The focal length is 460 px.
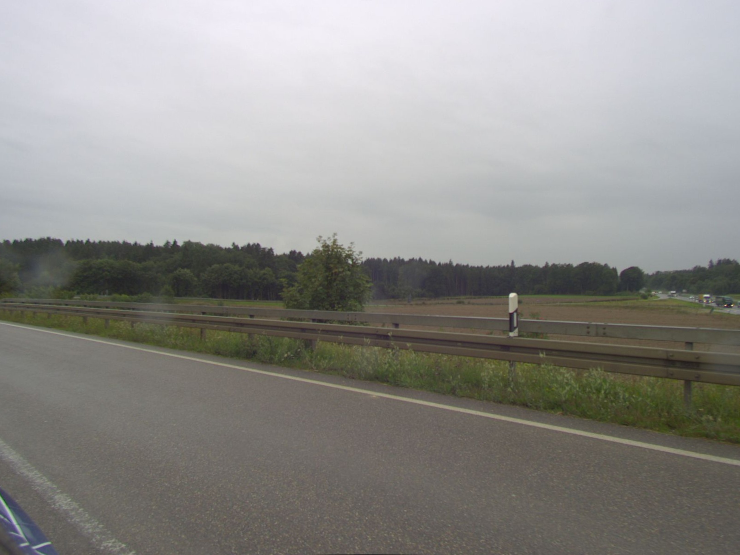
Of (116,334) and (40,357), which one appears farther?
(116,334)

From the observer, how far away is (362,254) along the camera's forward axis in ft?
53.1

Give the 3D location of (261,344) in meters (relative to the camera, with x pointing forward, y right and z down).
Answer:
(9.18, -2.18, 1.30)

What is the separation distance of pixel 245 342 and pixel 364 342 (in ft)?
13.2

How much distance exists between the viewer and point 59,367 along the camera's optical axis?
28.0 ft

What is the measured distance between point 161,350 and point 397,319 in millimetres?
6117

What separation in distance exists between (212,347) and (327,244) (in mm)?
6861

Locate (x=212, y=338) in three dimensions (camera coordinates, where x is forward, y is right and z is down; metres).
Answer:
(10.79, -3.69, 1.38)

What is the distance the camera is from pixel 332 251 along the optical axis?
51.6 ft

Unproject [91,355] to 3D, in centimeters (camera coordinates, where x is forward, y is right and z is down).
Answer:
(968, -585, 160)

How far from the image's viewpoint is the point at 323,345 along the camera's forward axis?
8996mm

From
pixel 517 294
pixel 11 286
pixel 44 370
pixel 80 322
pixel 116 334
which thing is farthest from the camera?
pixel 11 286

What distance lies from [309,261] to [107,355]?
7.47m

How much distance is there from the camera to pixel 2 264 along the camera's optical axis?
44.2 m

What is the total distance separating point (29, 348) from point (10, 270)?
43190 mm

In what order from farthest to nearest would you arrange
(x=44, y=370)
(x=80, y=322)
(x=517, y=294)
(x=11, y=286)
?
(x=11, y=286), (x=80, y=322), (x=44, y=370), (x=517, y=294)

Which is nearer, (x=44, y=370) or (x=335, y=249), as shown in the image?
(x=44, y=370)

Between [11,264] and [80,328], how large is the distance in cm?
3872

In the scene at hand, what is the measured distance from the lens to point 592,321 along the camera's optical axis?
5512 millimetres

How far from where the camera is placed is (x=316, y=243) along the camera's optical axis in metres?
16.1

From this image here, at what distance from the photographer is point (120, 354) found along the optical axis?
987 centimetres

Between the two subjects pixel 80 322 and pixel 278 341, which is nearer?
pixel 278 341

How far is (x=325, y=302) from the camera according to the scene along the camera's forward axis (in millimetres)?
15299
